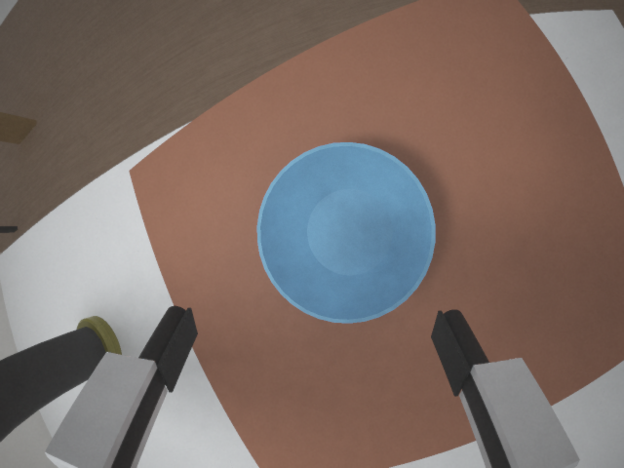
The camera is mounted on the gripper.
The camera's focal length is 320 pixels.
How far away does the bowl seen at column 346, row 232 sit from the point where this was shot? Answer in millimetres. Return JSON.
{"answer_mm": 265}
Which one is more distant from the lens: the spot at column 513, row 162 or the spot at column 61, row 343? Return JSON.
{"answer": "spot at column 61, row 343"}
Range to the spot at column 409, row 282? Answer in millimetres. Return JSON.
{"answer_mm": 225}
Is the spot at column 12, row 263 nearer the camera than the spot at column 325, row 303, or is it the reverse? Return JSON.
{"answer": "spot at column 325, row 303"}
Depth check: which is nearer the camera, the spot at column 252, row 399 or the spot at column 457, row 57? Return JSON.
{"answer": "spot at column 457, row 57"}
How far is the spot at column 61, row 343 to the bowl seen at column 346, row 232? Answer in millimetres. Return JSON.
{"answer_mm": 355}
